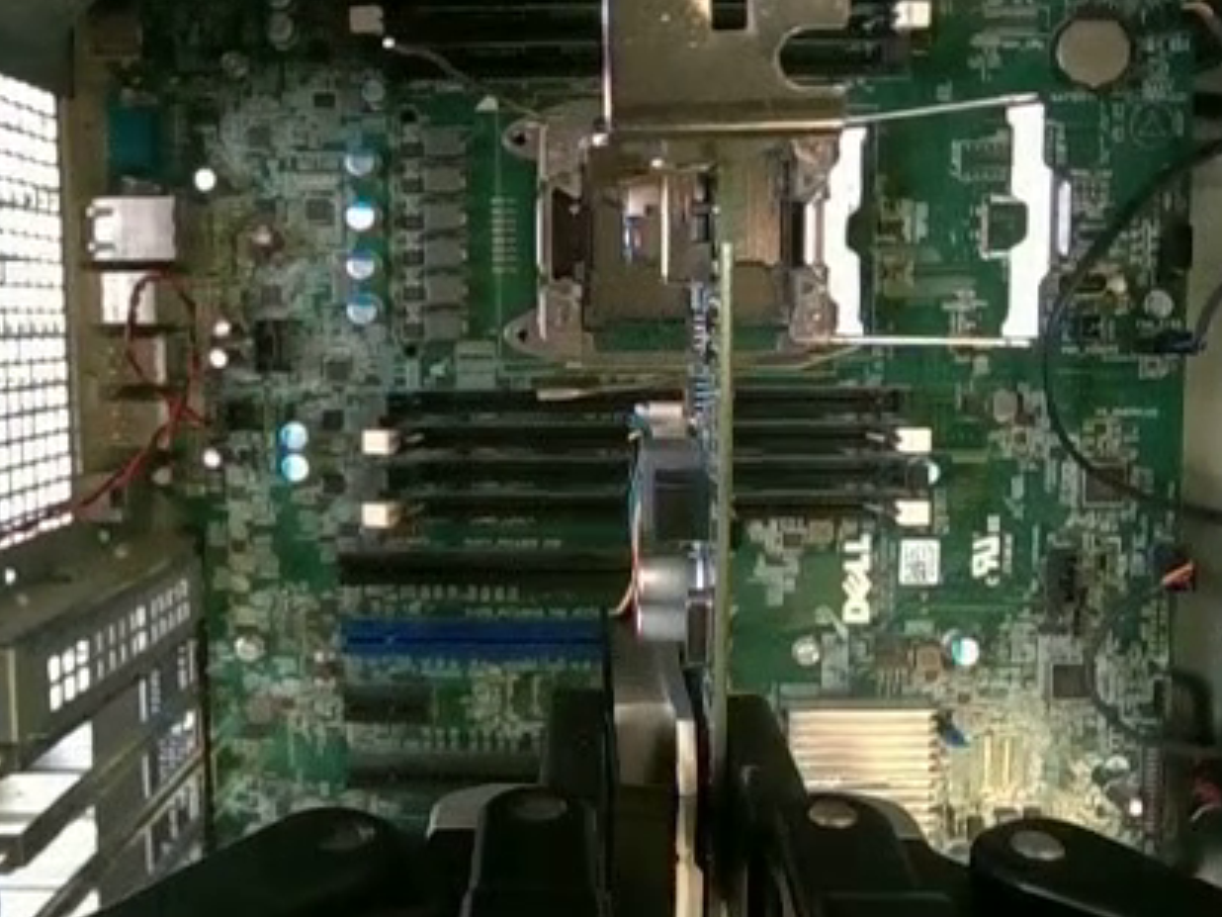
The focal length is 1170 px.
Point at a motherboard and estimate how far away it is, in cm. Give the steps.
Position in the image: (437, 327)
Edges: (209, 379), (1181, 379)
Apparent span = 1181 - 209 = 972 px
True span: about 27.8 cm
Depth = focal length * true span / apparent span = 1170 * 27.8 / 972 = 33.5 cm
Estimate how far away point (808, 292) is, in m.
0.326
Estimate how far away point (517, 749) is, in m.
0.345
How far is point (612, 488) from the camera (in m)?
0.335
